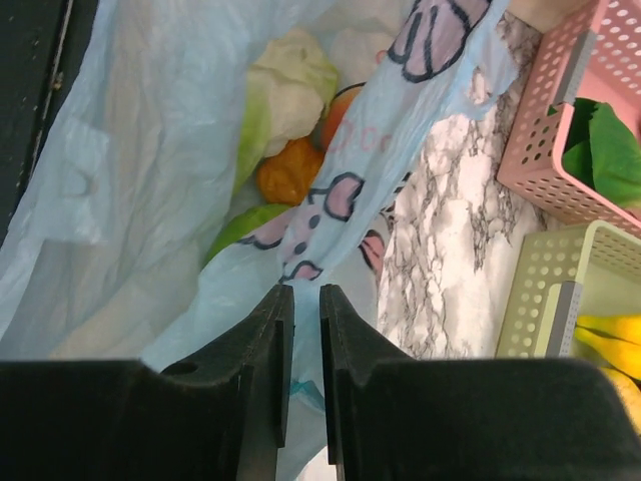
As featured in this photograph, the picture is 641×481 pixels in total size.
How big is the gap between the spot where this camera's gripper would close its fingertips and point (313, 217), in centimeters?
3.4

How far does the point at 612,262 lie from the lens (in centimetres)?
44.6

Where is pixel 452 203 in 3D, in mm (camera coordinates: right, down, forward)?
(133, -40, 406)

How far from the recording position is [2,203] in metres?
0.275

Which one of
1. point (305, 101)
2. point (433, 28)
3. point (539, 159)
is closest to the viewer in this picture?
point (433, 28)

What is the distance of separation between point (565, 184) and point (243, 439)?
0.394m

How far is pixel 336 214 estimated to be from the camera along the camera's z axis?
0.163 m

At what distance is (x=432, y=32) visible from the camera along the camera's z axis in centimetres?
14.7

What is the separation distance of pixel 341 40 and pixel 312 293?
0.294 m

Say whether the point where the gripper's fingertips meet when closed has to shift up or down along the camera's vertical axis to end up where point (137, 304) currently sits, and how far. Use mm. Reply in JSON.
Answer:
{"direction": "down", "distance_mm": 28}

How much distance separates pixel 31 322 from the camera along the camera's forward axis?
10.94 inches

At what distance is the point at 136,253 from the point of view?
0.301 meters

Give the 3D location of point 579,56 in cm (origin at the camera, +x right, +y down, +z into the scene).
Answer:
(23.6, -17.1, 35.8)

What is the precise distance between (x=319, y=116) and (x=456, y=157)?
0.573 feet

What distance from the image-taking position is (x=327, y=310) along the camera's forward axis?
116 mm

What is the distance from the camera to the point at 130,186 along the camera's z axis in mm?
297

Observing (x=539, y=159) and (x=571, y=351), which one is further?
(x=571, y=351)

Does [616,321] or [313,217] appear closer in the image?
[313,217]

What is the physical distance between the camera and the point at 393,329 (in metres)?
0.379

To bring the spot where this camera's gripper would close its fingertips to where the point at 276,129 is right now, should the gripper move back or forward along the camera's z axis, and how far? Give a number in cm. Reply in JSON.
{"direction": "forward", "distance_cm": 12.3}

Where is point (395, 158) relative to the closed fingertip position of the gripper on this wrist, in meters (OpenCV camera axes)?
(0.034, -0.052, 0.005)

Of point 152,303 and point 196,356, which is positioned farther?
point 152,303

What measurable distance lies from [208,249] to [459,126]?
0.283 m

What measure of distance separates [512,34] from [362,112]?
391 millimetres

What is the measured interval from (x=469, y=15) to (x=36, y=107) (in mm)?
297

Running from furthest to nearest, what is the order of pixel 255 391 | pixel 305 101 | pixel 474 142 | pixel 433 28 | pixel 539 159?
pixel 474 142 → pixel 539 159 → pixel 305 101 → pixel 433 28 → pixel 255 391

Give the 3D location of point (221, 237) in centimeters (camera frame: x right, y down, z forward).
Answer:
(-7.7, -0.4, 30.0)
